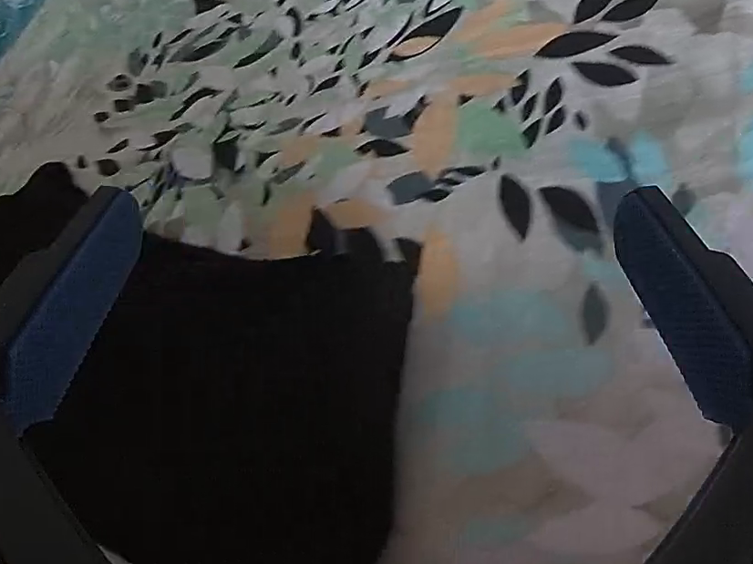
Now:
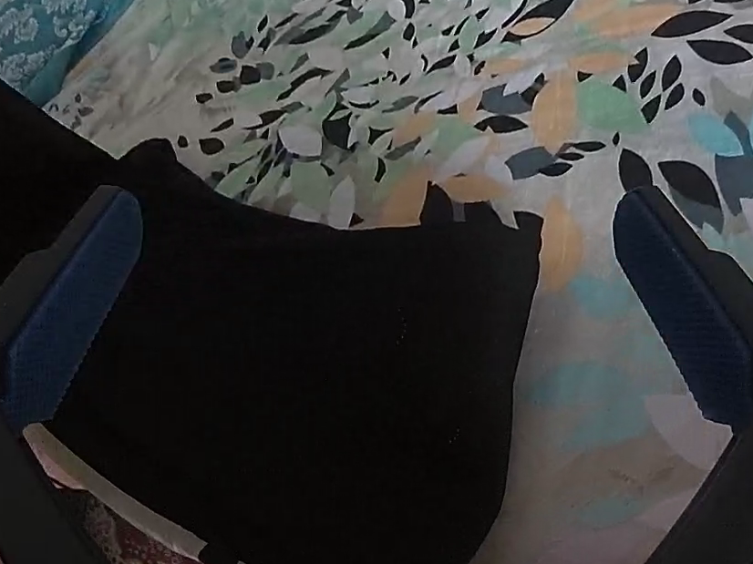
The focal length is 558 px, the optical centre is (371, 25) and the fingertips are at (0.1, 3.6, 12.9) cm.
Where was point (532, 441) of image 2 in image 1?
[418, 465]
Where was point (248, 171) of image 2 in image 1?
[142, 194]
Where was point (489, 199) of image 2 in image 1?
[369, 224]
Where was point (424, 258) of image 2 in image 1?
[317, 280]
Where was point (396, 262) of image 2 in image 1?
[291, 284]
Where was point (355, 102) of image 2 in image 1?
[243, 123]
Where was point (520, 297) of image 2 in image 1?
[401, 322]
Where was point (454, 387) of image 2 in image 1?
[341, 413]
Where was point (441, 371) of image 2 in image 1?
[328, 397]
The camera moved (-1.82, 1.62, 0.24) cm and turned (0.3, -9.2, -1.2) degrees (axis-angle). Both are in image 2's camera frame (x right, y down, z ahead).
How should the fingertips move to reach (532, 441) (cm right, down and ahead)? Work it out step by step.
Same point in image 1: (418, 465)
Lens distortion: too large to triangulate
Depth ≈ 16.3 cm
Right of the camera ≈ 6.2 cm
Down from the camera ≈ 16.0 cm
From the fingertips = (right, down, depth) − fingertips = (6.2, 16.0, 16.3) − (0.1, 3.6, 12.9) = (6.1, 12.4, 3.4) cm
Would the fingertips close on that exact spot? no
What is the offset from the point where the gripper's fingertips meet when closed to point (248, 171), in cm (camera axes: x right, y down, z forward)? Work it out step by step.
Same point in image 1: (142, 194)
Lens distortion: too large to triangulate
Depth ≈ 36.9 cm
Right of the camera ≈ -8.5 cm
Down from the camera ≈ 10.1 cm
From the fingertips = (right, down, depth) − fingertips = (-8.5, 10.1, 36.9) − (0.1, 3.6, 12.9) = (-8.6, 6.5, 24.0) cm
Would the fingertips close on that exact spot? no
